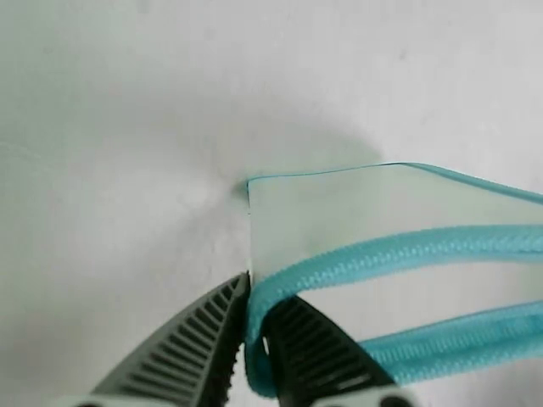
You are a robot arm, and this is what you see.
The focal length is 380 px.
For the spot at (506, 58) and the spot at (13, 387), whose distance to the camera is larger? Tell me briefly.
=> The spot at (506, 58) is further.
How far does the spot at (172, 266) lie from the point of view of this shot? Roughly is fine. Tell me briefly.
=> About 0.28m from the camera.
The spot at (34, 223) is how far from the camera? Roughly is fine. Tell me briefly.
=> It's about 0.28m away.
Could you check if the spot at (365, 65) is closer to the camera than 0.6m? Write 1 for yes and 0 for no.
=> 1
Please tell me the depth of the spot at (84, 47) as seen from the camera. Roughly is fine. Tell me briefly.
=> Close to 0.29m.
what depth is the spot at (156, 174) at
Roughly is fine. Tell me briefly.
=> It's 0.29m away.
